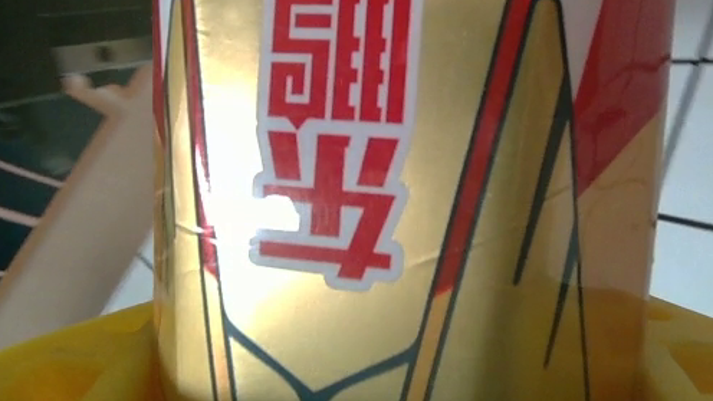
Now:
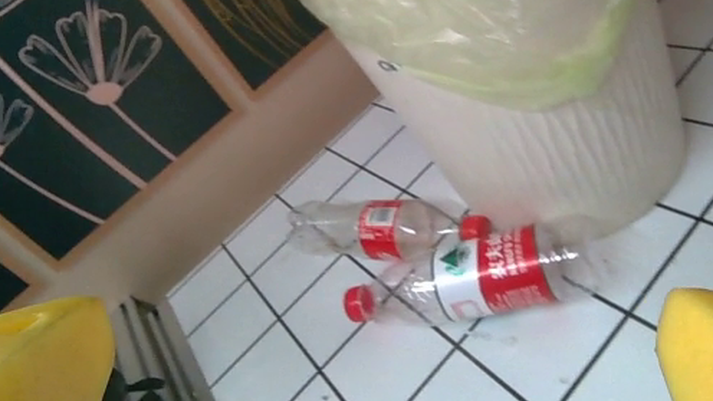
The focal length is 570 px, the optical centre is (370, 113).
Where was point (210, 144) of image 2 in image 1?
[95, 157]
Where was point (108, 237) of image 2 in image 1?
[16, 287]
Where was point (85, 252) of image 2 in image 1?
out of view
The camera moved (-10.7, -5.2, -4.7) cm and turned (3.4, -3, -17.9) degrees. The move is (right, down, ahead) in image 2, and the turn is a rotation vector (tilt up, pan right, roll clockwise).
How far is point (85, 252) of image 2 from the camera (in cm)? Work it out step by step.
Same point in image 1: out of view, so can't triangulate
Depth ≈ 76.9 cm
